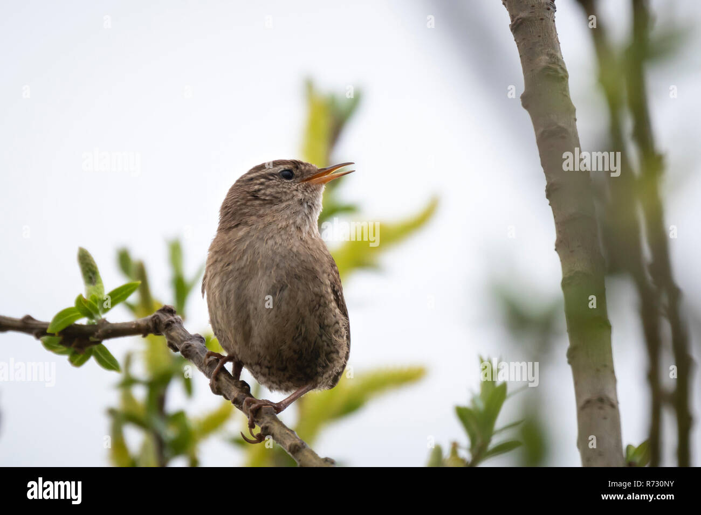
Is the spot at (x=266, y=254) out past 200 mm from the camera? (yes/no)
yes

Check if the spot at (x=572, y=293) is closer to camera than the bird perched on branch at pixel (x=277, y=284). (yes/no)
yes

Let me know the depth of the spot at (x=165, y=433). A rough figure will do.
310 mm

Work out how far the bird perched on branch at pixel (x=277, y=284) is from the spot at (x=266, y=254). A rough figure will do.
14 mm

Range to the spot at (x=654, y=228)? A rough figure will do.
210 mm

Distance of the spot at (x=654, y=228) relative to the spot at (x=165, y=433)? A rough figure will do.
167 mm

